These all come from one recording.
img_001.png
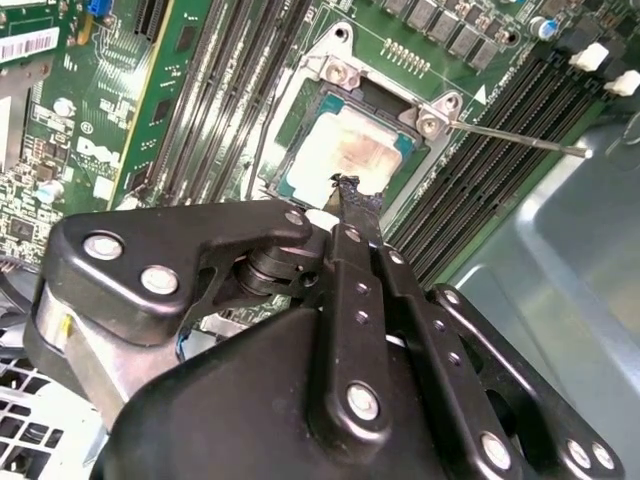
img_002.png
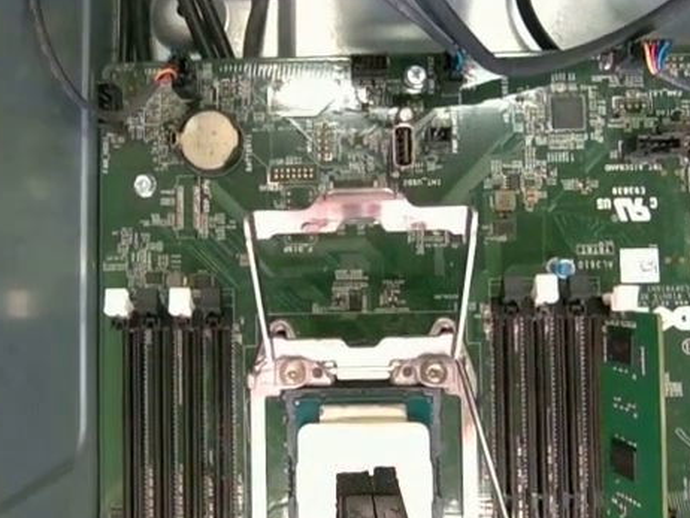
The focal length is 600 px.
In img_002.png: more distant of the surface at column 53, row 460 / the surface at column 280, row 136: the surface at column 280, row 136
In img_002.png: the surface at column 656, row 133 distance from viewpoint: 8 inches
